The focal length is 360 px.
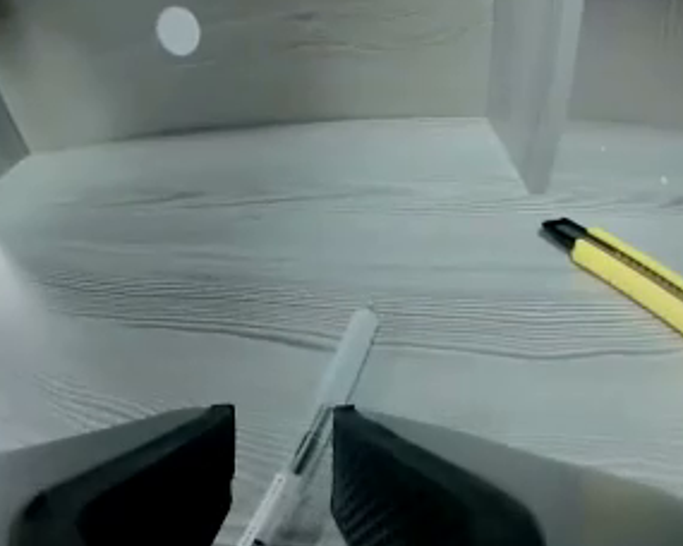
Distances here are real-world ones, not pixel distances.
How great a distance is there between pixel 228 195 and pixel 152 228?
0.208ft

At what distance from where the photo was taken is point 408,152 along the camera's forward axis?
0.283 metres

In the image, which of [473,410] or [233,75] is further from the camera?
[233,75]

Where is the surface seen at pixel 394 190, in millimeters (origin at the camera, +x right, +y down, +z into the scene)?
(37, -56, 247)

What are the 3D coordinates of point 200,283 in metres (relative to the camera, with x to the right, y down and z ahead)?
(-0.081, 0.008, 0.198)

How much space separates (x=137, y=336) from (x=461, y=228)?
194 millimetres

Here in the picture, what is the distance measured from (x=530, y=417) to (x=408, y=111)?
0.284 m

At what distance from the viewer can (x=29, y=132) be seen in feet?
1.204

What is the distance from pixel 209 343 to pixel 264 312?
0.104ft

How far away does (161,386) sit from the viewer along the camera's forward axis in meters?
0.154

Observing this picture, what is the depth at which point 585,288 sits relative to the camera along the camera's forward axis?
0.575 ft

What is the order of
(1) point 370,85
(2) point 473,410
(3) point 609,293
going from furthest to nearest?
(1) point 370,85 → (3) point 609,293 → (2) point 473,410

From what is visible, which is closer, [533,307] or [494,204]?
[533,307]

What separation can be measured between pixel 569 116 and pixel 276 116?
0.942 ft

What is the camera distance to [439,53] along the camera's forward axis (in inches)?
11.14

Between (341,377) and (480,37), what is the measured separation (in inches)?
11.60

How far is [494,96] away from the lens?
0.944 ft

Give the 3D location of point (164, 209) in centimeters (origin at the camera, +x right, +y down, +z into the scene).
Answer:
(-13.8, -4.8, 25.6)

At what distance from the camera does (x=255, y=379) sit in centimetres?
15.6

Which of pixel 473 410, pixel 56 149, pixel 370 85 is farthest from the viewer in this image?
pixel 56 149

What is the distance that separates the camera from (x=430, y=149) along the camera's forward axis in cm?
28.4

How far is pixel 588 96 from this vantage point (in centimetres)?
28.8

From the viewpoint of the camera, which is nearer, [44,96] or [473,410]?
[473,410]
